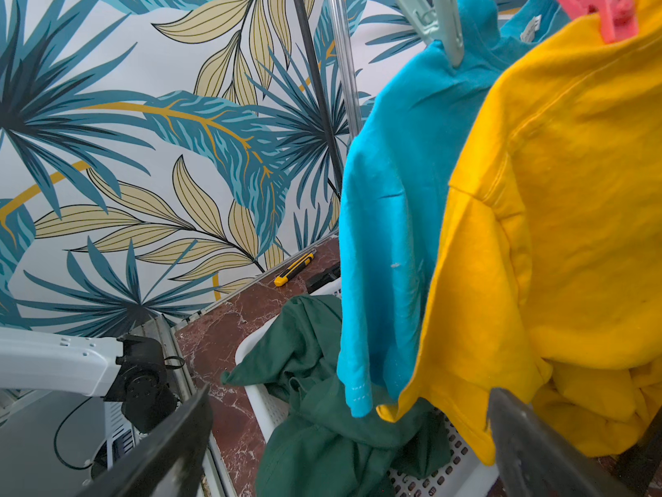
distance left right from fingers to the pale teal clothespin at <434, 21>?
right by 1.9 in
lateral/vertical alignment correction for the turquoise shirt at <406, 147>
right by 1.3 in; up by 2.4 in
If I'm looking through this camera, how far away is the turquoise shirt at <406, 147>?
6.6 in
how far till the fingertips are even with the pale teal clothespin at <434, 21>
5.4 in
